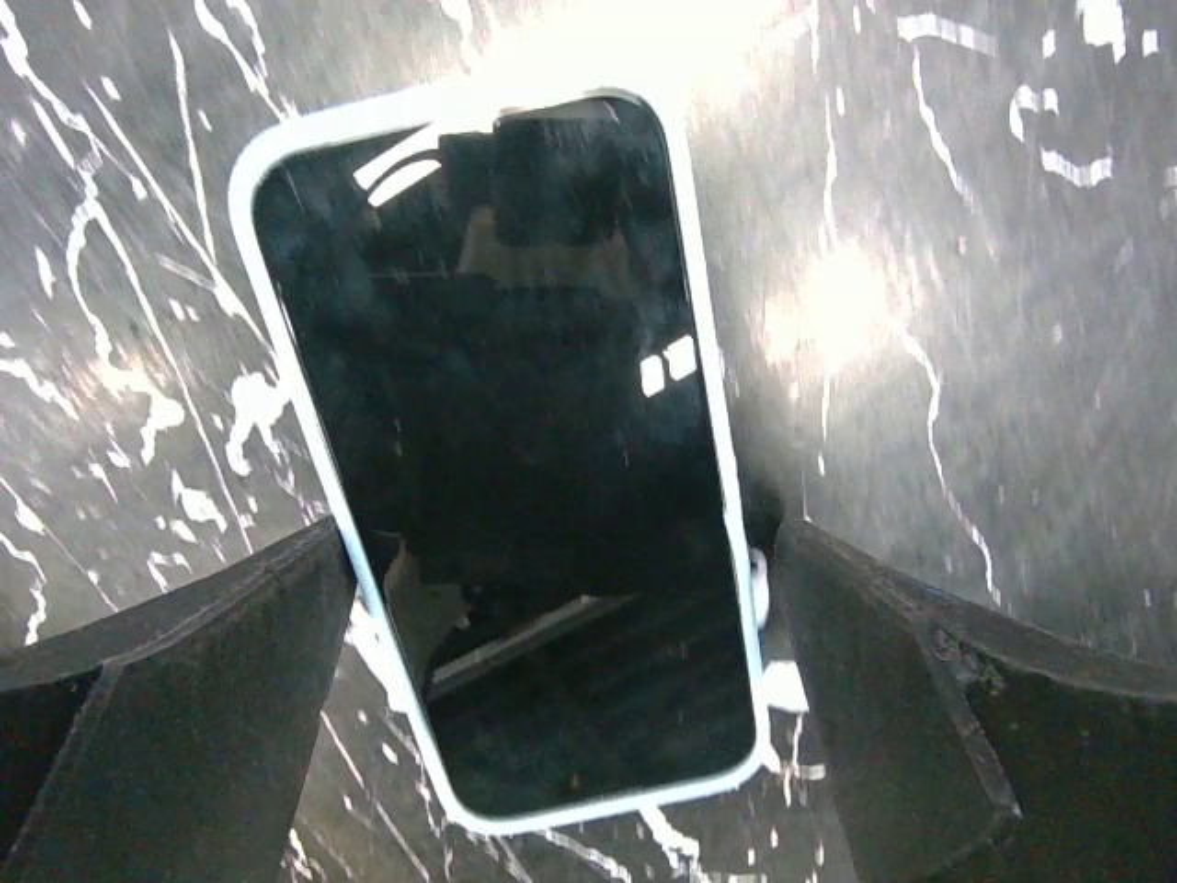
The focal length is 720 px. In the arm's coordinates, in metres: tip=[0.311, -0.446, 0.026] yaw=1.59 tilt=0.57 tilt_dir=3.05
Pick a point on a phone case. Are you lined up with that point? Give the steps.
Phone case: at (434, 109)
Where the gripper would land: (566, 535)
Offset right in the picture ≈ -0.021 m
Offset up in the picture ≈ 0.078 m
Picture right, in the arm's axes = (cos(yaw), sin(yaw)) = (cos(1.59), sin(1.59)) = (-0.019, 1.000)
Picture up, in the arm's axes = (-sin(yaw), cos(yaw)) = (-1.000, -0.019)
Move = offset right × picture right + offset up × picture up = -0.021 × (-0.019, 1.000) + 0.078 × (-1.000, -0.019) = (-0.078, -0.022) m
New position = tip + move = (0.311, -0.446) + (-0.078, -0.022) = (0.233, -0.468) m
Length of the move = √((-0.078)² + (-0.022)²) = 0.081 m
Lined up (within 0.02 m)? 0.081 ≥ 0.02, so no
